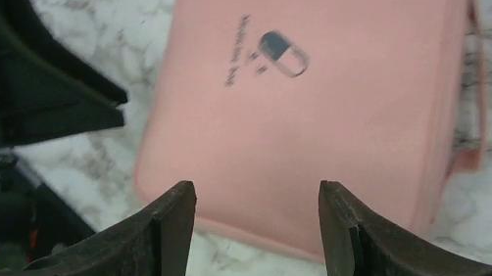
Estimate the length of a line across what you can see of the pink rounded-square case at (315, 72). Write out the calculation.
Actual size ≈ 20.8 cm
Edges: (165, 56), (459, 89)
Apparent size = √((459 − 165)² + (89 − 56)²) = 296 px
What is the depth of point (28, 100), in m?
0.256
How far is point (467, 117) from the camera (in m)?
0.298
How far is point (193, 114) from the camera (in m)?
0.280
